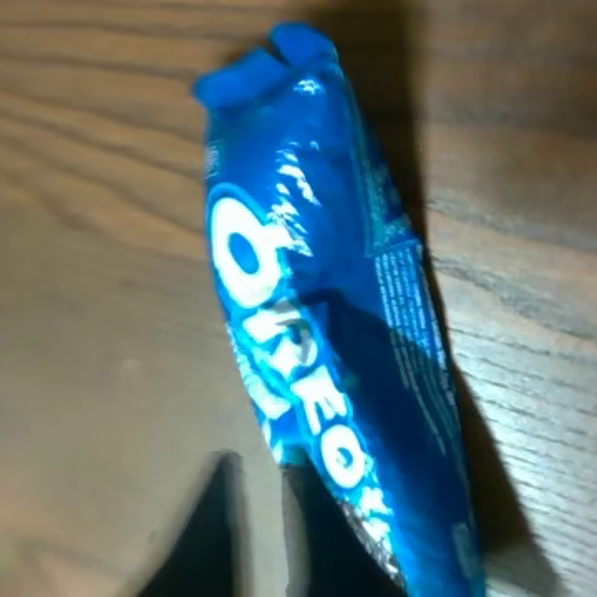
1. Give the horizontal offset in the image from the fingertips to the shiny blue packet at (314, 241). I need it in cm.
1.5 cm right, roughly.
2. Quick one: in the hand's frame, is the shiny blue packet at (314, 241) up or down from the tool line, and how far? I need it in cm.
It's 3.2 cm up.
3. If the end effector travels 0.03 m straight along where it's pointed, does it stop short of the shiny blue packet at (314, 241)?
yes
